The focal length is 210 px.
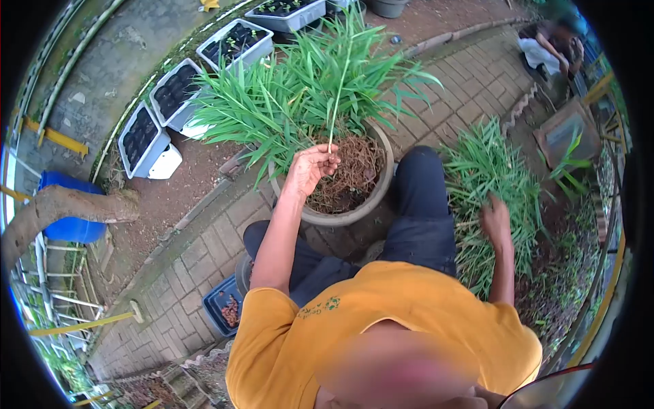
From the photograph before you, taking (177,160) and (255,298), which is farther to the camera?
(177,160)

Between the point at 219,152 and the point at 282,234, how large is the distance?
0.79m

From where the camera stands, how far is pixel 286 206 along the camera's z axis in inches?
16.18

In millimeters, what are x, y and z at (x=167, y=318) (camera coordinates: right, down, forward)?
(-999, 772, 934)

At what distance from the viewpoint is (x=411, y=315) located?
0.662 ft

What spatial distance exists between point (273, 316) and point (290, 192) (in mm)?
237

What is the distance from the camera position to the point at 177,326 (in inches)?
35.70

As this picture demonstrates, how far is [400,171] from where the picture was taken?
0.51 meters

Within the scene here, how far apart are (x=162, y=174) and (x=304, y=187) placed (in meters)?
0.97

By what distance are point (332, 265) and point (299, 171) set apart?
0.809ft

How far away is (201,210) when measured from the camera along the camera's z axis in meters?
1.01

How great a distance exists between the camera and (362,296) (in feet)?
0.84

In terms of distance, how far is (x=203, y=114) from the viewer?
1.664 feet

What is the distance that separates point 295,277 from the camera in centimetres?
47.7

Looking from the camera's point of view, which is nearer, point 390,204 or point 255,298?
point 255,298

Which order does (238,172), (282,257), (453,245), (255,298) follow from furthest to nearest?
(238,172) → (453,245) → (282,257) → (255,298)

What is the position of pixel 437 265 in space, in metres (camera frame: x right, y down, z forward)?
(0.275, 0.152, 0.415)

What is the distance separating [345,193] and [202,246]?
0.81 meters

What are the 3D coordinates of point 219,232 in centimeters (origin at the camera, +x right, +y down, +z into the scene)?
(-52.0, 16.7, 98.7)

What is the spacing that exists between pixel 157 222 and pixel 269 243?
1077 millimetres

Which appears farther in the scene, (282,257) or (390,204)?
(390,204)

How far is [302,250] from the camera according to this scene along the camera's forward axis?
497 millimetres

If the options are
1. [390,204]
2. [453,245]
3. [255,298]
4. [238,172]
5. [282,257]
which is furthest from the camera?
[238,172]
